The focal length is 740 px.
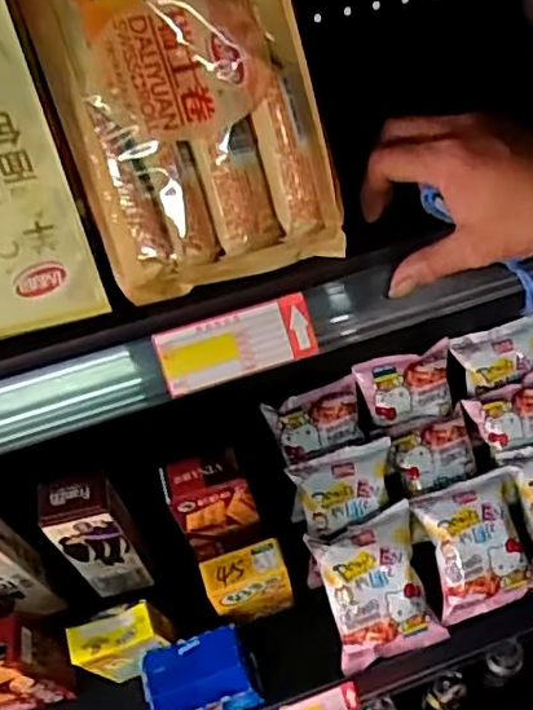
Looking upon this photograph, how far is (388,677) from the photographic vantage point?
0.87 meters

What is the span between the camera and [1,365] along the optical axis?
444mm

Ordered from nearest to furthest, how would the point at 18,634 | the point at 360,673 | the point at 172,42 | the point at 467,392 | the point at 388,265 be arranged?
the point at 172,42
the point at 388,265
the point at 18,634
the point at 360,673
the point at 467,392

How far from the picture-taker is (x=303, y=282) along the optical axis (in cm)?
45.9

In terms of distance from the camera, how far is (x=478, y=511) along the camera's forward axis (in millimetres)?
883

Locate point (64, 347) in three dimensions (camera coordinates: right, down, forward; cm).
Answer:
(-11.4, -0.2, 44.6)

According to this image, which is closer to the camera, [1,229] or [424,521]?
[1,229]

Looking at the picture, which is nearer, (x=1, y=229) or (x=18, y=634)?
(x=1, y=229)

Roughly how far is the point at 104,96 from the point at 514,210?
0.743 feet

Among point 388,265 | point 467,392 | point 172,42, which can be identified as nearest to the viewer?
point 172,42

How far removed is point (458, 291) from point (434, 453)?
1.709 feet

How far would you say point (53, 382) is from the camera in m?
0.45

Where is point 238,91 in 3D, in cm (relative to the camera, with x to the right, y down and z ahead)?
(-1.3, -13.9, 41.4)

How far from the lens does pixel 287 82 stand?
0.42 meters

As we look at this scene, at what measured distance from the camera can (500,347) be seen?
3.251ft

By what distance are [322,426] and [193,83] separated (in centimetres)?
61.3

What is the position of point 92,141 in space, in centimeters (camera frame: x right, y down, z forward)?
(-8.9, -11.1, 41.9)

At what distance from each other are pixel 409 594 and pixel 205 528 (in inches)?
10.30

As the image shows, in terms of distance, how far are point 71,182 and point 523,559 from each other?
700 millimetres

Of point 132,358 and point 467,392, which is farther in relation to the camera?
point 467,392

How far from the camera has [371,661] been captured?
0.86 meters

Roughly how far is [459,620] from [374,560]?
5.43 inches

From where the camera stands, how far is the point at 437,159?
16.51 inches
